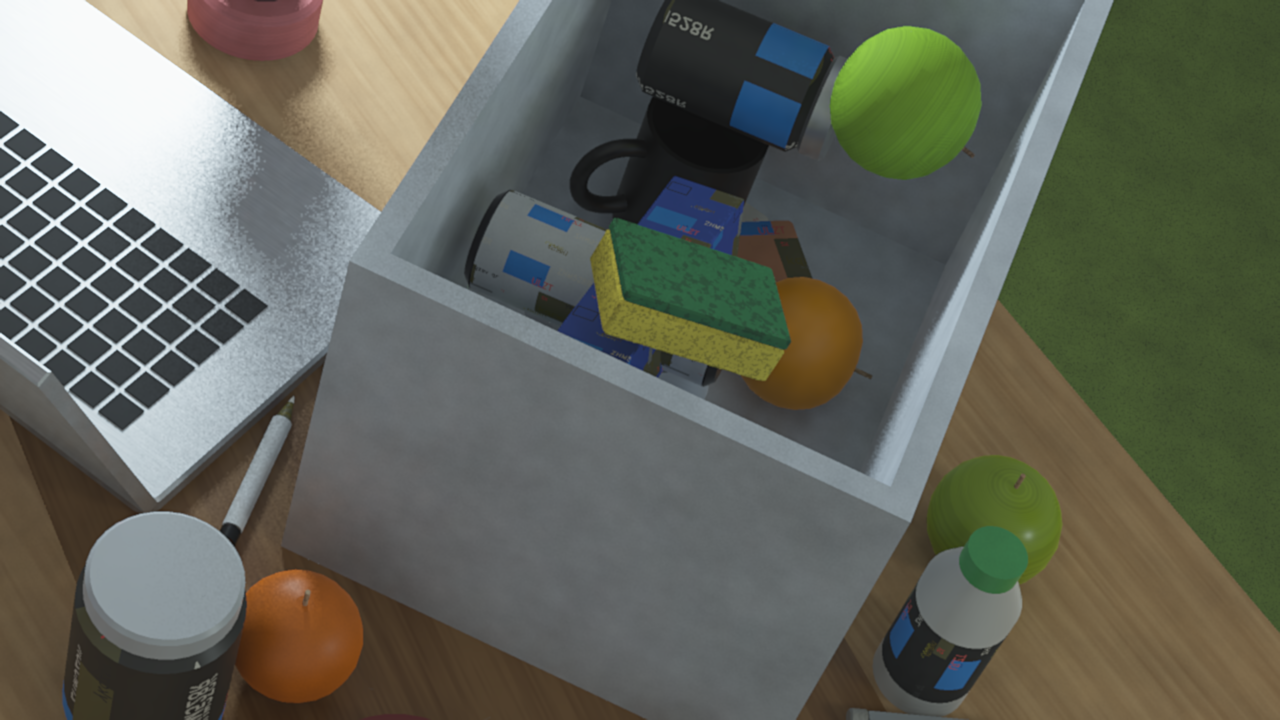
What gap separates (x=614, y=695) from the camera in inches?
47.56

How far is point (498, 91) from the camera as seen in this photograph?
1.149 meters

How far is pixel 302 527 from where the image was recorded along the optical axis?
120.4cm

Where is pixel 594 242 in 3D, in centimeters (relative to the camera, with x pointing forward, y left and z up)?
(121.3, 2.2, 5.7)

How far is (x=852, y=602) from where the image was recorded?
1.093 meters

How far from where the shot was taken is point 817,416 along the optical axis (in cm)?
135.2

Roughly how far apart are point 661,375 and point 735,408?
117 mm

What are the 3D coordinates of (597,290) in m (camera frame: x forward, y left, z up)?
(1.152, 0.020, 0.032)

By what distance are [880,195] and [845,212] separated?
28mm

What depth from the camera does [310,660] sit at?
3.714 feet

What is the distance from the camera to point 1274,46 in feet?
8.694

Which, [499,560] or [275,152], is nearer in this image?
[499,560]

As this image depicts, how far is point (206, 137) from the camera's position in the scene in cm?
135.5

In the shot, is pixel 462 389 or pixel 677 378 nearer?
pixel 462 389

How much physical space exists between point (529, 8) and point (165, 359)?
0.262 metres

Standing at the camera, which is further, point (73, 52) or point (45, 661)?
point (73, 52)

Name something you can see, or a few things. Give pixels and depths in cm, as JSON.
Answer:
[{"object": "pen", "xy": [257, 474], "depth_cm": 123.2}, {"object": "jar", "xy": [155, 622], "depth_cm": 105.4}]

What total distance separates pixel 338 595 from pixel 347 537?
0.051m
